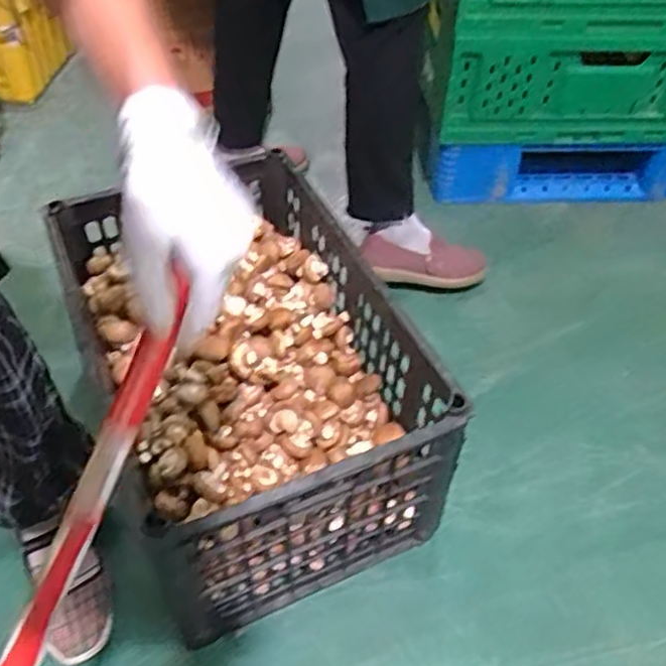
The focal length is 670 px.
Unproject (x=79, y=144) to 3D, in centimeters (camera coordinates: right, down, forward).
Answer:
(-59.4, -44.1, 157.2)

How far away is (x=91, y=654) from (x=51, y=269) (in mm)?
915

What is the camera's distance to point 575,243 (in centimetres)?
134.8

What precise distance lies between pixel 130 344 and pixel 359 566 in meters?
0.42

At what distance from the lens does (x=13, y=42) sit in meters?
1.52

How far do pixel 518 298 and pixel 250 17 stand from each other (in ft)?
2.44

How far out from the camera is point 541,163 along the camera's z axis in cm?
136.2

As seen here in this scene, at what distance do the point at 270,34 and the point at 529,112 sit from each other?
0.52 m

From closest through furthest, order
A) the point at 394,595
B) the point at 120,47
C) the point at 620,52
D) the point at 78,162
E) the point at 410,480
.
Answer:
the point at 120,47
the point at 410,480
the point at 394,595
the point at 620,52
the point at 78,162

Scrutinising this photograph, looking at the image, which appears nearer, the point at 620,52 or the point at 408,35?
the point at 408,35

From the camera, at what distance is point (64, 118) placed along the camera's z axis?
5.244 feet

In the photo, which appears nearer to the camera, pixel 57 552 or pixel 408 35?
pixel 57 552

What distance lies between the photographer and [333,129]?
142.5cm

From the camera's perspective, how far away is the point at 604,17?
1.15 m

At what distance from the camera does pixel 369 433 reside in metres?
0.89

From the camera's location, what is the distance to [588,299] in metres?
1.26

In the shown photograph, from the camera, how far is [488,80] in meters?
1.24

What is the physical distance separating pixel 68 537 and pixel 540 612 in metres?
0.64

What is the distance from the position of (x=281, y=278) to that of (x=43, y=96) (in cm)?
99.6

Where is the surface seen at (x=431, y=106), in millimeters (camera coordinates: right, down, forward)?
(207, -475, 1403)

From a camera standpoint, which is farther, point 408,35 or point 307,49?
point 307,49

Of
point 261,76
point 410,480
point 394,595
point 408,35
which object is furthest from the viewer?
point 261,76

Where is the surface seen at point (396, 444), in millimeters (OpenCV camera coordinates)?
(64, 114, 682)
